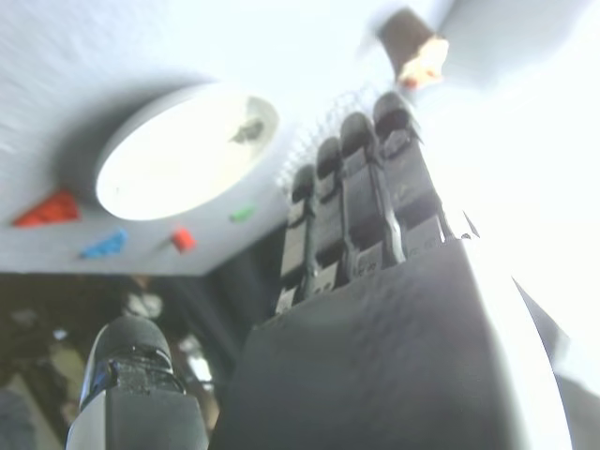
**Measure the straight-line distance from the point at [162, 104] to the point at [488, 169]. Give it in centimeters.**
My estimate is 52.8 cm.

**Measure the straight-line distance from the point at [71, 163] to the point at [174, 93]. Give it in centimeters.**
My estimate is 10.3 cm.

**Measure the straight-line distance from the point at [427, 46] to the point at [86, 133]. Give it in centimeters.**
My estimate is 32.4 cm.

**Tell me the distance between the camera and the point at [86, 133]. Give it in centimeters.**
Roughly 23.1 cm from the viewpoint.

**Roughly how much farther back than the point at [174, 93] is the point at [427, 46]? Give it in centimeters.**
About 7.6 cm.

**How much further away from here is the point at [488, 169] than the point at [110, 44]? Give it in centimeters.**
by 36.7 cm

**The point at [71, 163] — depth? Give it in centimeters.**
24.7 cm or so.

